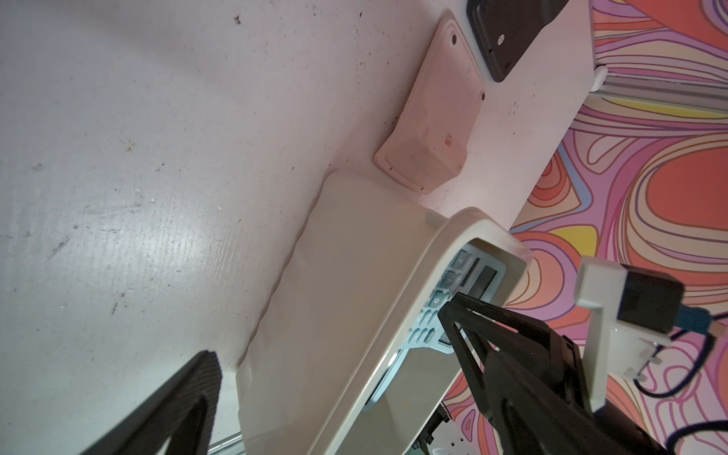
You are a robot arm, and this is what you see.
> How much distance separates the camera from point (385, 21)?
Point (385, 21) appears at a camera distance of 21 centimetres.
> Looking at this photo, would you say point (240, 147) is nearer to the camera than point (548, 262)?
Yes.
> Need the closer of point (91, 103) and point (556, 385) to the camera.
Of point (91, 103) and point (556, 385), the lower depth value goes to point (91, 103).
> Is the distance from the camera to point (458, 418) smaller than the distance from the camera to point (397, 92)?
No.
